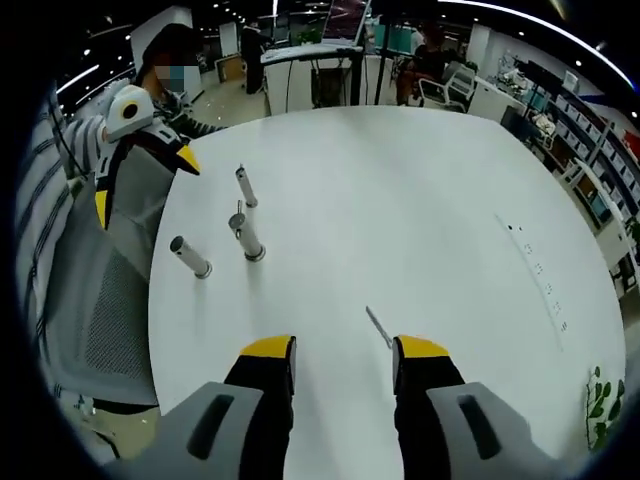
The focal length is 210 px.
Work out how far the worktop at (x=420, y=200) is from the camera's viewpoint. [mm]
300 millimetres.

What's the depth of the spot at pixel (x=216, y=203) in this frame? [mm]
290 millimetres.

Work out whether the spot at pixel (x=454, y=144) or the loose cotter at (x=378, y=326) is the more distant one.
The spot at pixel (x=454, y=144).

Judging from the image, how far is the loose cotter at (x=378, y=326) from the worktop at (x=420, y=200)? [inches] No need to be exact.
8 inches.

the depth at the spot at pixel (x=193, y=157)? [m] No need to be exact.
0.22 metres.

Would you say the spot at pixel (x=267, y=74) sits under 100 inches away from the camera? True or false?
True.

